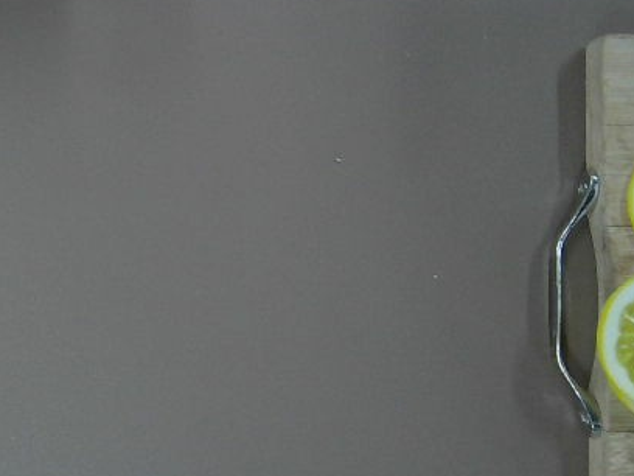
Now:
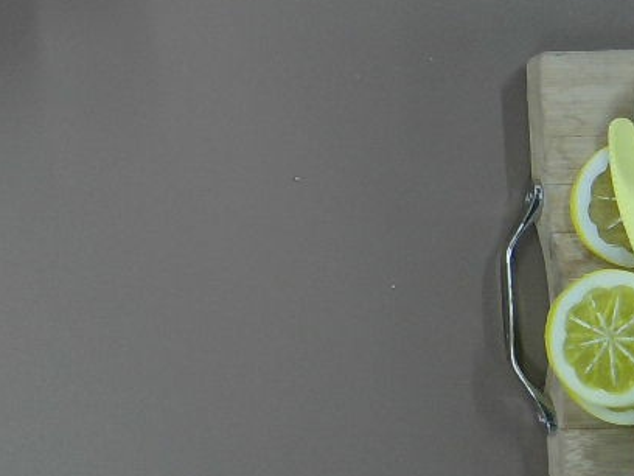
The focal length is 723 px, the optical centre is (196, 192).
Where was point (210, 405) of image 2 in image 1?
[238, 394]
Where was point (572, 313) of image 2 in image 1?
[627, 311]
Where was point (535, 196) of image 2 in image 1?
[590, 187]
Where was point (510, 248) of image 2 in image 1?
[561, 240]
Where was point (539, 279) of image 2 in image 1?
[589, 274]
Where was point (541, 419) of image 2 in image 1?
[584, 419]
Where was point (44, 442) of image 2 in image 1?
[63, 426]
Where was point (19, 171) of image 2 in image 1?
[44, 143]
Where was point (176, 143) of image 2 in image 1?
[211, 118]
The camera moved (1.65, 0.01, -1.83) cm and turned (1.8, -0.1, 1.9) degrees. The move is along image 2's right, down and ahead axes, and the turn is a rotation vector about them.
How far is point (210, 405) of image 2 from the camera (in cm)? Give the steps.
In image 1: (238, 394)
Lens distortion: small
With the camera's turn undone = (238, 394) rotated by (-1.8, 0.1, -1.9) degrees = (247, 417)
Disparity in x = 247 − 210 = 37 px
Pixels from centre = 247 − 196 = 51 px
Depth = (focal length × move right − pixels from centre × move ahead) / disparity = (723 × 1.65 − 51 × (-1.83)) / 37 = (1192.95 − (-93.33)) / 37 = 1286.28 / 37 = 34.8 cm
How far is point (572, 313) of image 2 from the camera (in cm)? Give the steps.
In image 1: (627, 311)
Lens distortion: small
With the camera's turn undone = (627, 311) rotated by (-1.8, 0.1, -1.9) degrees = (635, 320)
Disparity in x = 635 − 572 = 63 px
Pixels from centre = 635 − 196 = 439 px
Depth = (focal length × move right − pixels from centre × move ahead) / disparity = (723 × 1.65 − 439 × (-1.83)) / 63 = (1192.95 − (-803.37)) / 63 = 1996.32 / 63 = 31.7 cm
